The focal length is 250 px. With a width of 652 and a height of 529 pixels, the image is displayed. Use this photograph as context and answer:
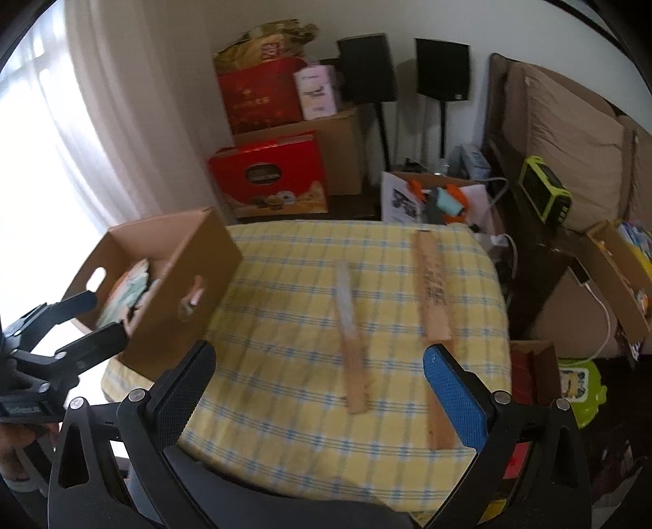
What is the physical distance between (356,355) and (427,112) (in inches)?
38.22

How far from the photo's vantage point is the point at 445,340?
24.3 cm

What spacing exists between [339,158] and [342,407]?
646 millimetres

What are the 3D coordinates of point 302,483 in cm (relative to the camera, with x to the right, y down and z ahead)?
(-1.8, 20.9, 17.8)

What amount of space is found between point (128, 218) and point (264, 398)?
47.1 cm

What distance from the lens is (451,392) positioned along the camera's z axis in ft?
0.247

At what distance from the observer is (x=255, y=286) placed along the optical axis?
0.360 m

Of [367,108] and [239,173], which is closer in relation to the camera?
[239,173]

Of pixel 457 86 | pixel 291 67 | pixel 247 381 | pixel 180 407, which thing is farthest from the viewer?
pixel 457 86

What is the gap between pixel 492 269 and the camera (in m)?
0.310

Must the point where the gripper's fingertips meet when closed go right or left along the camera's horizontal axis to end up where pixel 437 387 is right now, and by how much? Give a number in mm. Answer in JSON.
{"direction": "right", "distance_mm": 47}

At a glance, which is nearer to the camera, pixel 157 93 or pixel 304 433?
pixel 304 433

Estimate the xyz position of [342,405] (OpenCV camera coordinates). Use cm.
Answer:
(2.3, 14.0, 23.1)

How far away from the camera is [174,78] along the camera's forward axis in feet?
1.278

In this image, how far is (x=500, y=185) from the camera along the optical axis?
23.82 inches

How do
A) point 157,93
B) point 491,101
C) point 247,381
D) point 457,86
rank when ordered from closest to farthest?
point 247,381
point 157,93
point 457,86
point 491,101

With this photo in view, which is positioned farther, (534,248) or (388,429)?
(534,248)

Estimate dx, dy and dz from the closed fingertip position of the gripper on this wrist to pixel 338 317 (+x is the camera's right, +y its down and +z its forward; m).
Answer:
(0.021, 0.021, 0.171)

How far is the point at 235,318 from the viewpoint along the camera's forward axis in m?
0.327

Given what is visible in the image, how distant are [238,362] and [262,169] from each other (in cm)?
53.9

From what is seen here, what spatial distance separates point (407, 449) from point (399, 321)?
0.149 m

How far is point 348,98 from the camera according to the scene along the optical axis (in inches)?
26.83

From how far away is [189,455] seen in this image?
0.201 m

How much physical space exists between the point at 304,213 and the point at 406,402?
63.0 cm

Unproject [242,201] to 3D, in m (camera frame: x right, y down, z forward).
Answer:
(-0.244, -0.218, 0.744)

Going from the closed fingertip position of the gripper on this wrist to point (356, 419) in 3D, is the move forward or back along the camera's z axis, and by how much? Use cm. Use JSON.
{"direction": "forward", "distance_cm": 8.9}

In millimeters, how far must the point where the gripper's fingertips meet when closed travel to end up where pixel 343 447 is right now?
157
